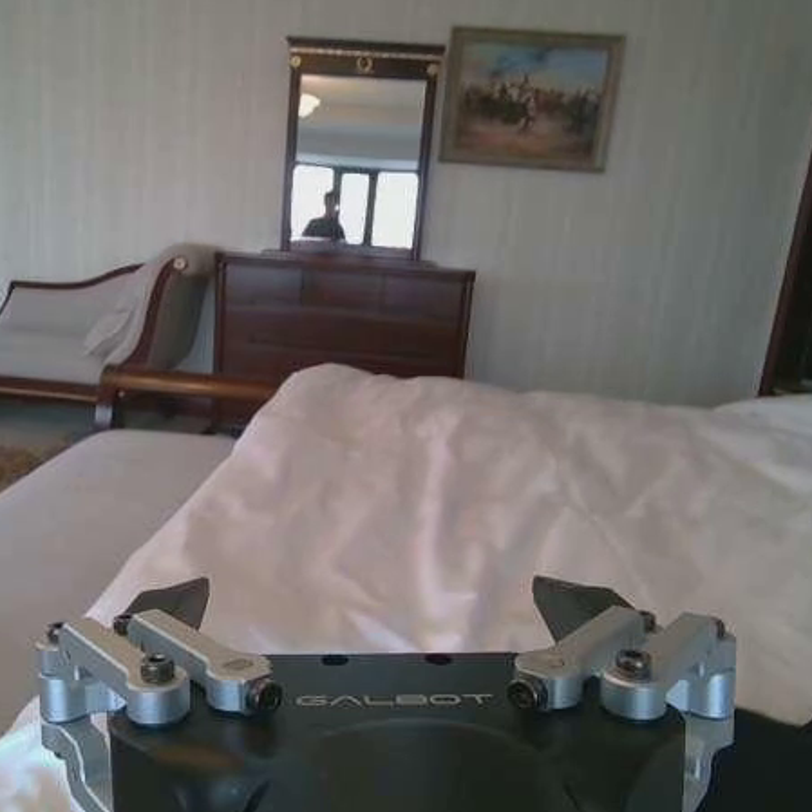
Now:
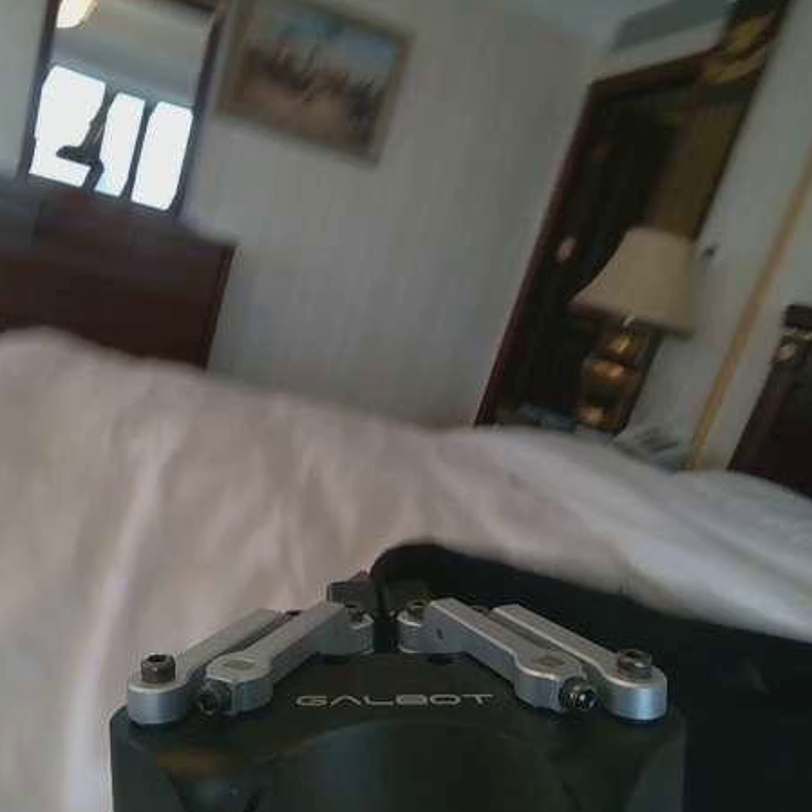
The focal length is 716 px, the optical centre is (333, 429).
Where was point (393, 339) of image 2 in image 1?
[646, 338]
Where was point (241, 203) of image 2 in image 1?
[474, 234]
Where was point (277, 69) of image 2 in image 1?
[493, 103]
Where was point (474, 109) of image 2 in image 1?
[704, 88]
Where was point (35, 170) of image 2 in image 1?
[294, 241]
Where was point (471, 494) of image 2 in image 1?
[743, 447]
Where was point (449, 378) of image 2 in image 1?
[716, 370]
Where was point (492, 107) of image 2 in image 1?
[724, 81]
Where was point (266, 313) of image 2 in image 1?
[511, 333]
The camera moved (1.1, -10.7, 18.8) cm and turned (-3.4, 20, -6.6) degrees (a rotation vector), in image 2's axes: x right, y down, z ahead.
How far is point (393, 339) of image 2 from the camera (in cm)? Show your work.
Match in image 1: (646, 338)
Lens distortion: small
With the camera's turn undone = (646, 338) rotated by (3.4, -20, 6.6) degrees = (390, 324)
Disparity in y = 324 - 339 = -15 px
Pixels from centre = 324 - 429 = -105 px
Depth = (focal length * move down - pixels from centre * move ahead) / disparity = (716 * (-10.7) - (-105) * 18.8) / (-15) = (-7661.2 - (-1974)) / (-15) = -5687.2 / (-15) = 379.1 cm
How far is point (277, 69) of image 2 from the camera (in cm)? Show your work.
Match in image 1: (493, 103)
Lens distortion: small
With the camera's turn undone = (493, 103) rotated by (3.4, -20, 6.6) degrees = (280, 65)
Disparity in y = 65 - 69 = -4 px, too small to triangulate
Depth by eye ≈ 320.1 cm
